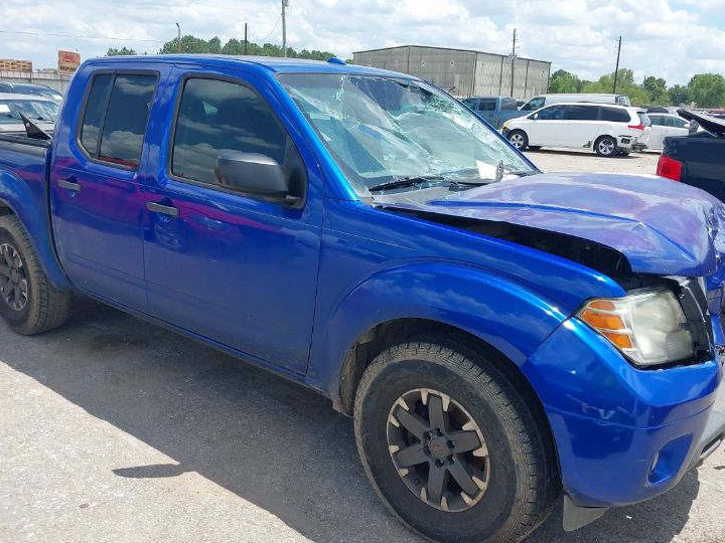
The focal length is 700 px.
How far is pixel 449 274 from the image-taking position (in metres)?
2.61

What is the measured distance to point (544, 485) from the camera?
250 centimetres

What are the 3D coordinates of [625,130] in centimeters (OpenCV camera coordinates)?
(845, -454, 2273)

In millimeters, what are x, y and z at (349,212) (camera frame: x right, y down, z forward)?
(-53, -245, 2927)

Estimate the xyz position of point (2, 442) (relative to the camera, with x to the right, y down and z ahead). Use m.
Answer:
(-1.81, 0.87, 3.52)

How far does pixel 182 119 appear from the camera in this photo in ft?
12.0

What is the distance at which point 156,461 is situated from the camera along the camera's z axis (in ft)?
11.2

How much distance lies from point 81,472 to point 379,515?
142 cm

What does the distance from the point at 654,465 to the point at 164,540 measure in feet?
6.17

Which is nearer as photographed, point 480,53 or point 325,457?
point 325,457

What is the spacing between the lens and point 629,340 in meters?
2.39

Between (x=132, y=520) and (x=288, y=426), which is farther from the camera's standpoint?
(x=288, y=426)

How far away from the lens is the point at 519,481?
2497 millimetres

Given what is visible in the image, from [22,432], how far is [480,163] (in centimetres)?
282

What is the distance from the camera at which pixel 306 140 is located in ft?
10.2

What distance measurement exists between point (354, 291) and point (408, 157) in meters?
0.93

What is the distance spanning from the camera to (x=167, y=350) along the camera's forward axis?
479cm

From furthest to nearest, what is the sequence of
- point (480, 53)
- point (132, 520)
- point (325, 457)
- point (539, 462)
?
point (480, 53), point (325, 457), point (132, 520), point (539, 462)

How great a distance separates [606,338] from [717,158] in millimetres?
3614

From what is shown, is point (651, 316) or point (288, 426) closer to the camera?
point (651, 316)

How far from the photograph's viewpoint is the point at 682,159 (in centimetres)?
546

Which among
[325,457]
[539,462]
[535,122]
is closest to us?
[539,462]

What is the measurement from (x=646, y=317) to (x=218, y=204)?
197 cm
